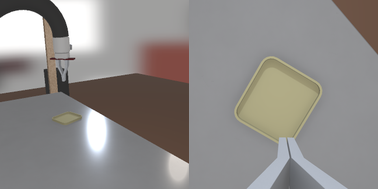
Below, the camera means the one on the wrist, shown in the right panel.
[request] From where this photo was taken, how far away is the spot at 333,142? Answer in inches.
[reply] 12.8 in
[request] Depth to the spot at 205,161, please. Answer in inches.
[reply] 12.5 in
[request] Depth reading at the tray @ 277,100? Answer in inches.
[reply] 12.3 in
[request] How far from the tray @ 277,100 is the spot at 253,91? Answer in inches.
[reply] 1.6 in
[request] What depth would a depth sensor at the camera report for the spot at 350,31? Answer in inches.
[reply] 12.2 in
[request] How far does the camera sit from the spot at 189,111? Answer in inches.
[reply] 12.2 in
